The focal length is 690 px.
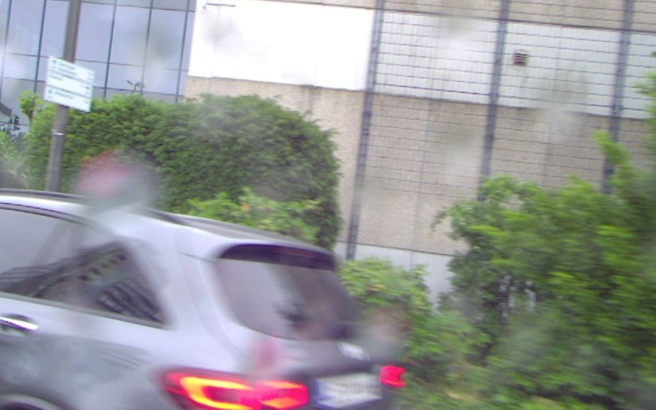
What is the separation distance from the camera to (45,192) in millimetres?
14533

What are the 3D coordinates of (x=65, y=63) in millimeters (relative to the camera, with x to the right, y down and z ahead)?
(-3931, -2021, 10247)

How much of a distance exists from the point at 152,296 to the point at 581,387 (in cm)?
431

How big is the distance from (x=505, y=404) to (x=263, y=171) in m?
6.74

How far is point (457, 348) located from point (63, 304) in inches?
174

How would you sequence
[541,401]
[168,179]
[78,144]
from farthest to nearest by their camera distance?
1. [78,144]
2. [168,179]
3. [541,401]

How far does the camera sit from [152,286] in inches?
104

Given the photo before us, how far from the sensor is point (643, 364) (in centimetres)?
560

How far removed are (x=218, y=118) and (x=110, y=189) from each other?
10.5 feet

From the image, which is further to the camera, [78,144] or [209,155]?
[78,144]

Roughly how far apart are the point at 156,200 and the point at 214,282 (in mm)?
11136

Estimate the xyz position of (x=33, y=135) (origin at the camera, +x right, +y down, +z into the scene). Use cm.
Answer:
(-658, -150, 1515)

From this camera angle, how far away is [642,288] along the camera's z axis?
5757 millimetres

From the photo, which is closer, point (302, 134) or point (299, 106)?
point (302, 134)

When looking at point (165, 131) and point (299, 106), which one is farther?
point (299, 106)

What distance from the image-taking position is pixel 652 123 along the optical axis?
233 inches

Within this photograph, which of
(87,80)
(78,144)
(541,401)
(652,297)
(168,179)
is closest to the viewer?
(652,297)

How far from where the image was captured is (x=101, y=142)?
45.4 feet

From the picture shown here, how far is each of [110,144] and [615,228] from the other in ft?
33.2

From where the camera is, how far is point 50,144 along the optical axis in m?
14.4

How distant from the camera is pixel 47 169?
14.6 meters

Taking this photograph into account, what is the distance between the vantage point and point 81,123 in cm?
1399

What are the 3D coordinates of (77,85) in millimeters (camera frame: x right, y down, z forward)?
(-3826, -1746, 10431)
